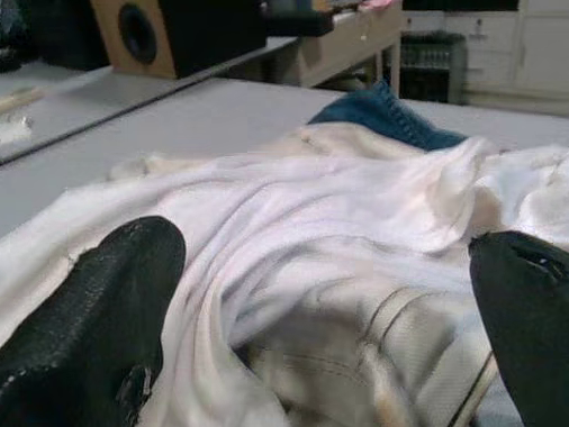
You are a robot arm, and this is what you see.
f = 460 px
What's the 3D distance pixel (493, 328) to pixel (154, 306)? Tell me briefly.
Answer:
It comes to 0.066 m.
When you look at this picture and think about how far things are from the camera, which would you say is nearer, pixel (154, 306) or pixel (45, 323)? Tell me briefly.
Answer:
Pixel (45, 323) sits closer.
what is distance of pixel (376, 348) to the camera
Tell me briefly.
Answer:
I'd say 0.139 m.
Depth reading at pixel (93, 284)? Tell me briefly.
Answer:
It's about 0.070 m away.
